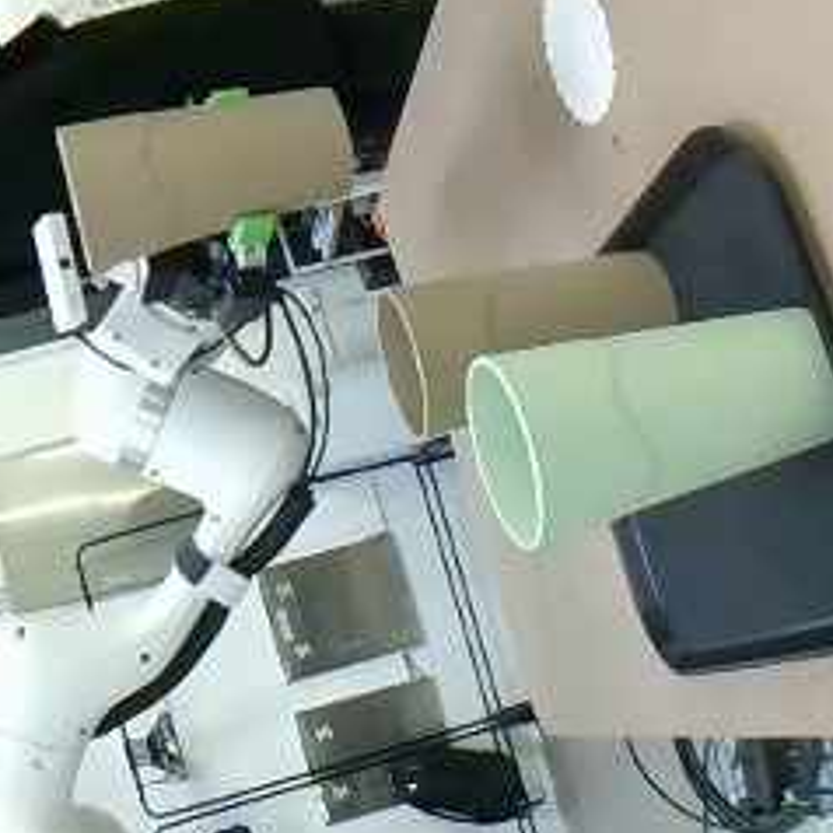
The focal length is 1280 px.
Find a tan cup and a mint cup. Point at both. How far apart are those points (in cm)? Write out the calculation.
Tan cup: pixel (439, 327), depth ≈ 65.4 cm
Mint cup: pixel (593, 432), depth ≈ 51.0 cm
Difference in the image plane ≈ 9.0 cm
Depth difference = 65.4 − 51.0 = 14.4 cm
Straight-line distance = √(difference in the image plane² + depth difference²) = √(9.0² + 14.4²) = 17.0 cm
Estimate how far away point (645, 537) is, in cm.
83.6
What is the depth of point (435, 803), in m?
3.961
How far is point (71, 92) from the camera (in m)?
2.324
